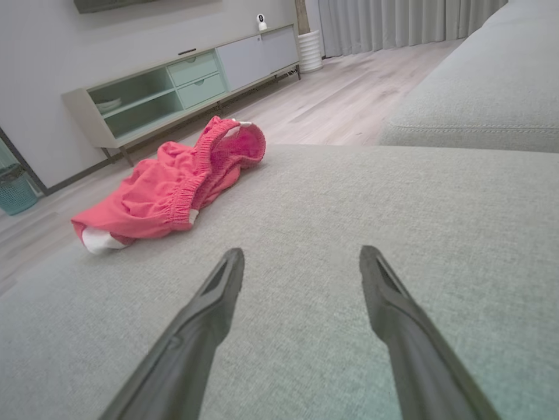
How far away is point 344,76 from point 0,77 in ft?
7.887

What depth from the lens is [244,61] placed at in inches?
98.23

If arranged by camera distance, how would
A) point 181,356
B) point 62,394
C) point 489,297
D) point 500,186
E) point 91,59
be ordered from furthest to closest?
point 91,59 > point 500,186 > point 62,394 > point 489,297 > point 181,356

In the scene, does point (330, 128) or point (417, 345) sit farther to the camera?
point (330, 128)

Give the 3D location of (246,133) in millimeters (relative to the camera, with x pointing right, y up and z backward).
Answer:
(-42, 97, -380)

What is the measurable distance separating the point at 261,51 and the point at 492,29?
2.048 metres

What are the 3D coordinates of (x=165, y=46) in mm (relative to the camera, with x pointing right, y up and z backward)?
(-872, 1242, -2328)

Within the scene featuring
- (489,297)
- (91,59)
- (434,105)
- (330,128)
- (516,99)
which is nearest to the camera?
(489,297)

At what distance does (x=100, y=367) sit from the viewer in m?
0.186

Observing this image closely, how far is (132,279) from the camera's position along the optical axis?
0.253 m

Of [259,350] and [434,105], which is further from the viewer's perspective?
[434,105]

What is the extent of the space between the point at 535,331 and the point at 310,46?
349.0 centimetres

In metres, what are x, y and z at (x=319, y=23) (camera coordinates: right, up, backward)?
(0.484, 2.243, -3.582)

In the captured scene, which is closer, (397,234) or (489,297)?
(489,297)

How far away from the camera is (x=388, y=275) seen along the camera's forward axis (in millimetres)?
87

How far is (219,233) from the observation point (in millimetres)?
269

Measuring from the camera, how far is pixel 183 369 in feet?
0.204

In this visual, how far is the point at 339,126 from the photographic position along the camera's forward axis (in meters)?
1.570

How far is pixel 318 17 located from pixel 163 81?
2.396 metres

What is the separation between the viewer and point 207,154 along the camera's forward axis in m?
0.334

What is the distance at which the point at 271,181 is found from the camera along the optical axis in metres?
0.337

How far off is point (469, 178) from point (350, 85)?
2.286 meters

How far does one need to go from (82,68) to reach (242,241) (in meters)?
2.322
